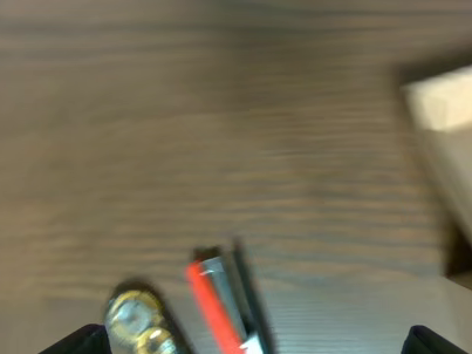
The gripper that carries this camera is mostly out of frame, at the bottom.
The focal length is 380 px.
Identify whether the red-and-chrome stapler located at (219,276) is left or right of the gripper in the image. Tell me briefly.
Answer:
The red-and-chrome stapler? left.
What's the forward offset of the red-and-chrome stapler from the fingertips along the tool axis? Tell me briefly.
Answer:
166 millimeters from the fingertips.
